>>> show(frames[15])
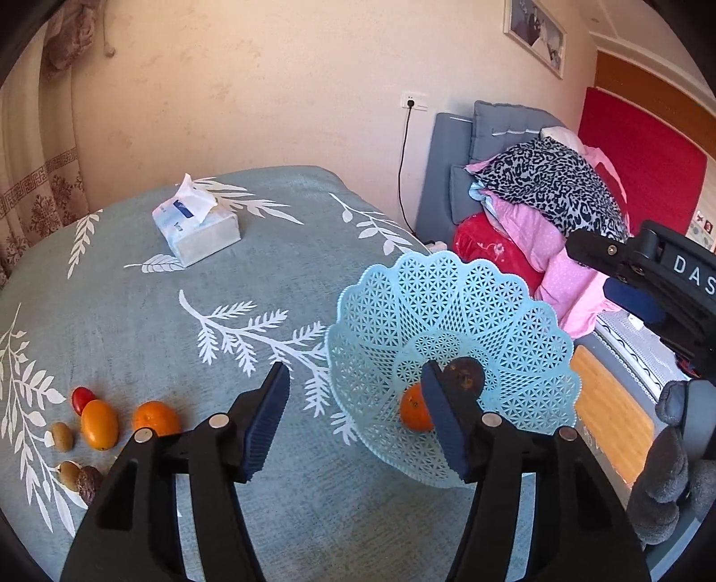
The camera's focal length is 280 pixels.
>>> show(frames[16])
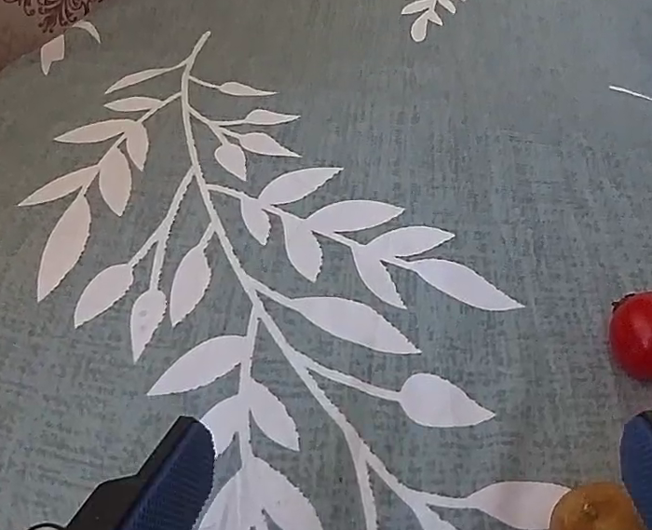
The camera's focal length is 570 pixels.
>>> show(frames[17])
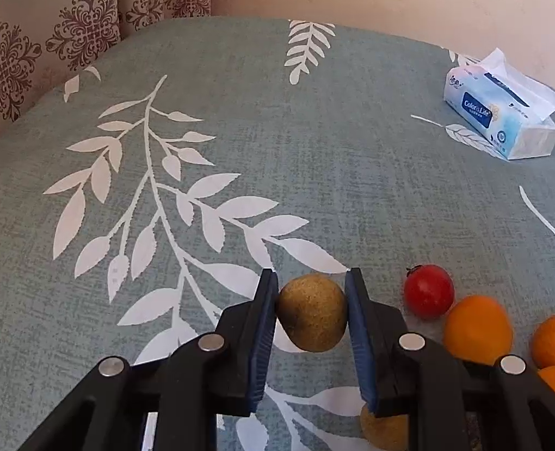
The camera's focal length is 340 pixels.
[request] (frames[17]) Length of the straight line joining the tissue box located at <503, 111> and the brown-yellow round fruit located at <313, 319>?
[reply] approximately 29.1 cm
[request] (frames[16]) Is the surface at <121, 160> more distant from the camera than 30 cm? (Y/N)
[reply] N
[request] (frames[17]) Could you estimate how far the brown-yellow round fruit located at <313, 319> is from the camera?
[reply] approximately 10.8 cm
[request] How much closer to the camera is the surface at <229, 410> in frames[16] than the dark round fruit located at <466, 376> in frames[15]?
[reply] 2.9 cm
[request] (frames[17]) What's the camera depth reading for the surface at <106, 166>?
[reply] approximately 21.9 cm
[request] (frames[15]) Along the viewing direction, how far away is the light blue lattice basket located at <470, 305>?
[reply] approximately 26.3 cm
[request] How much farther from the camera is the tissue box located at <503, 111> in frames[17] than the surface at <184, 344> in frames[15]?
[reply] 3.6 cm
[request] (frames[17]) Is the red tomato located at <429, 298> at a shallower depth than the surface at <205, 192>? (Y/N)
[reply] Y
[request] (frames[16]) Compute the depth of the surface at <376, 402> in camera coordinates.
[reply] approximately 16.9 cm
